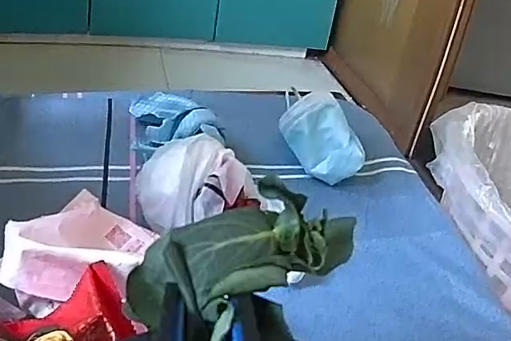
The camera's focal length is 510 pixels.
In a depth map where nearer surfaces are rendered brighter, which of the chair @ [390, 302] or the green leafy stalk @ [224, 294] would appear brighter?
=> the green leafy stalk
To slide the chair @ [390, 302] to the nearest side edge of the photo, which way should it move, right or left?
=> right
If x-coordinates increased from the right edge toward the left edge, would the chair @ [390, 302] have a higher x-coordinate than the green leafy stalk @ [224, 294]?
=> no
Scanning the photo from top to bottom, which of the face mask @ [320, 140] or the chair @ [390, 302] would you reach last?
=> the chair
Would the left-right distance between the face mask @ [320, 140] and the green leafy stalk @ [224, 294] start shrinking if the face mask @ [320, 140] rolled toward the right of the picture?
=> no
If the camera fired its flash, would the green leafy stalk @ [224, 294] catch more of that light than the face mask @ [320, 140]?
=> yes
